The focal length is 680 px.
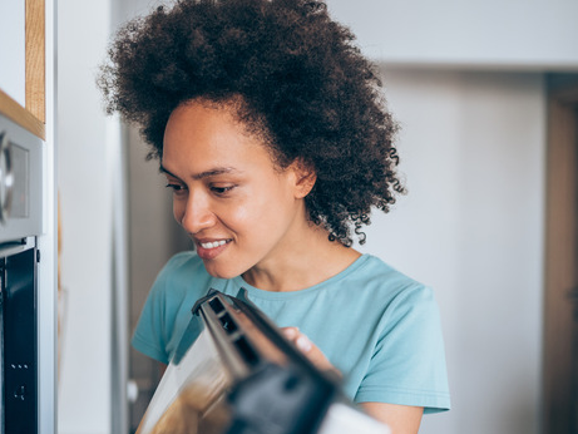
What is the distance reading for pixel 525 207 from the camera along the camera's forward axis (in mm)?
4051

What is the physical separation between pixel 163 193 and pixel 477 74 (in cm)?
195

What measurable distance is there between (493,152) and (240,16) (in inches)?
122

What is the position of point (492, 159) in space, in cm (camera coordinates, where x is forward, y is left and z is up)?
(402, -120, 34)

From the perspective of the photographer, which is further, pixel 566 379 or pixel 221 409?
pixel 566 379

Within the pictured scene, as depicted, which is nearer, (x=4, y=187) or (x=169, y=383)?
(x=4, y=187)

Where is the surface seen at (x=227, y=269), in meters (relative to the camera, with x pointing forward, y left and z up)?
(1.08, 0.10, -0.08)

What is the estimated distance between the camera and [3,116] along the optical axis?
574 millimetres

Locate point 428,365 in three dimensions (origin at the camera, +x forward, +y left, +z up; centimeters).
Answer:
(107, -22, -24)

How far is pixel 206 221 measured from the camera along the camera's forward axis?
3.46ft

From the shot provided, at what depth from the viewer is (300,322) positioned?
1.19 metres

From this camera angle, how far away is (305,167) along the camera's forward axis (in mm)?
1250

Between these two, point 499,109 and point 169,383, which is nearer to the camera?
point 169,383

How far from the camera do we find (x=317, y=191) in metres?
1.35

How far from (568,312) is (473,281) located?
1.97 ft

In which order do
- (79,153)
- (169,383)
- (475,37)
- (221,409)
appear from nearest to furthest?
1. (221,409)
2. (169,383)
3. (79,153)
4. (475,37)

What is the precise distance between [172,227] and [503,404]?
2.23 m

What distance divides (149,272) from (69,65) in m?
2.02

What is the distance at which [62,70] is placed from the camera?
6.40 ft

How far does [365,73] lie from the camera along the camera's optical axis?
1.33 m

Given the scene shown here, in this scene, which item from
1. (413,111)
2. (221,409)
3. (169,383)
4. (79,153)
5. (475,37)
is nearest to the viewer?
(221,409)

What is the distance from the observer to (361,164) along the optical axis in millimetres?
1357

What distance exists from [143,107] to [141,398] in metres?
2.73
